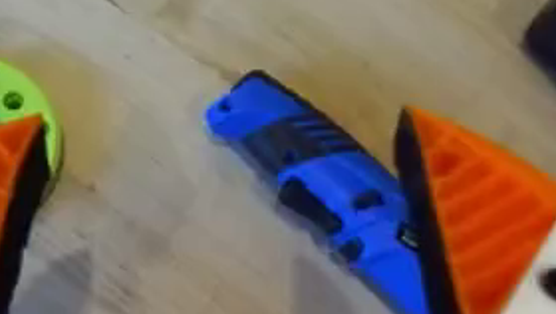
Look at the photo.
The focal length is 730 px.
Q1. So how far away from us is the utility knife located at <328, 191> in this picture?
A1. Maybe 36.3 centimetres.

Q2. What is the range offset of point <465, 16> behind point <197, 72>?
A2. Close to 6.6 centimetres.

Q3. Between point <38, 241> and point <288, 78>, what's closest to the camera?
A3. Looks like point <38, 241>.

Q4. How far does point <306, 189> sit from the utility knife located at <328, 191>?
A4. Looks like 1.1 centimetres.

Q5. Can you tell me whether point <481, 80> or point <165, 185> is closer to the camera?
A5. Looks like point <165, 185>.

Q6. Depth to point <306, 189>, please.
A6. Looks like 36.3 centimetres.

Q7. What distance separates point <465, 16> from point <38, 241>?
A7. approx 29.4 centimetres

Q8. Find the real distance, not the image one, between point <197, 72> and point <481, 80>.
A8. It's about 17.8 centimetres.

